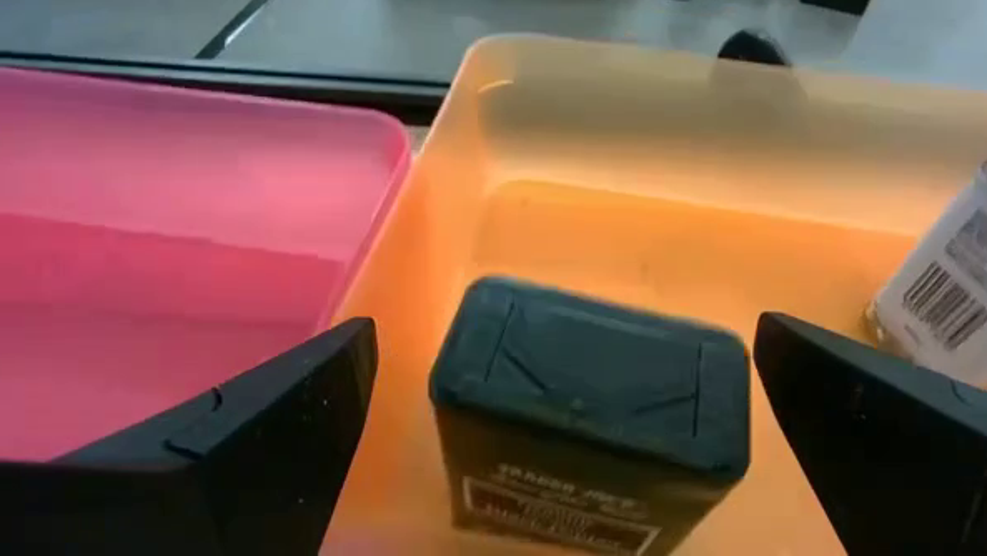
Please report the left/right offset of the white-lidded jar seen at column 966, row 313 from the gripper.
I'd say 13.0 centimeters right.
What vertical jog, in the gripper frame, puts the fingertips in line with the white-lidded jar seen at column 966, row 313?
Move 2.3 centimeters down.
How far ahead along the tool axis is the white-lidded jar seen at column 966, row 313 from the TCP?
I'd say 5.9 centimeters.
